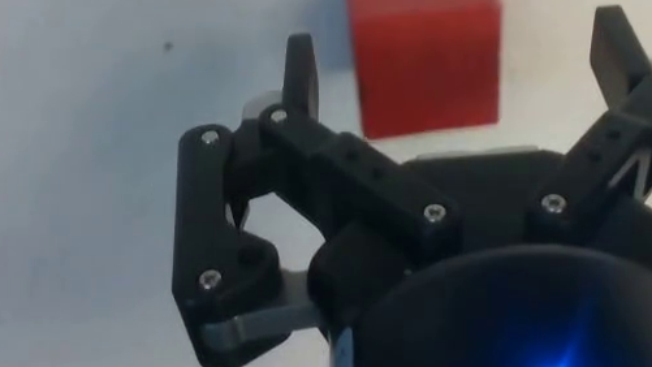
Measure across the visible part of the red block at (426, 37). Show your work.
Real span ≈ 4.5 cm
Edge pixels: (352, 47), (500, 29)
Apparent span = √((500 - 352)² + (47 - 29)²) = 149 px
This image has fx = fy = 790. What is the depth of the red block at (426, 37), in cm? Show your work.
Distance = focal length · real span / apparent span = 790 · 4.5 / 149 = 23.9 cm
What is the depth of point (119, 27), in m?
0.304
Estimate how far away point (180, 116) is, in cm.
32.8
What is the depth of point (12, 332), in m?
0.397
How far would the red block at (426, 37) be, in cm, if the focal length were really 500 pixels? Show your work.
Distance = focal length · real span / apparent span = 500 · 4.5 / 149 = 15.1 cm
